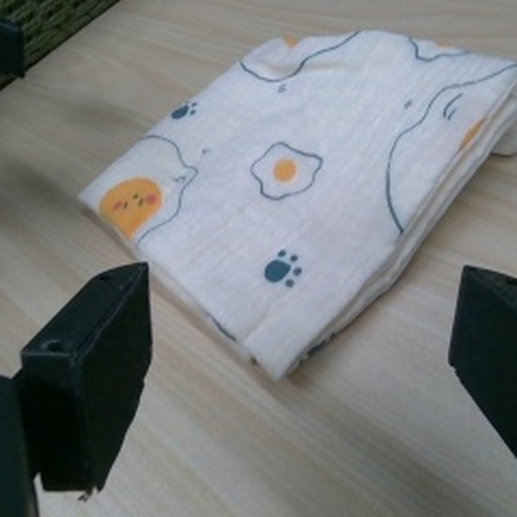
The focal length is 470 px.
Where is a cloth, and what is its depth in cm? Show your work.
Pixel: (276, 197)
Edges: (176, 295), (435, 46)
Apparent size = sqrt((435 - 176)^2 + (295 - 46)^2) = 359 px
True size: about 14.8 cm
Distance from the camera = focal length * true size / apparent size = 470 * 14.8 / 359 = 19.4 cm
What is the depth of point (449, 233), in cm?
18.2
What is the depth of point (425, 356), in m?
0.16
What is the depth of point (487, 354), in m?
0.08
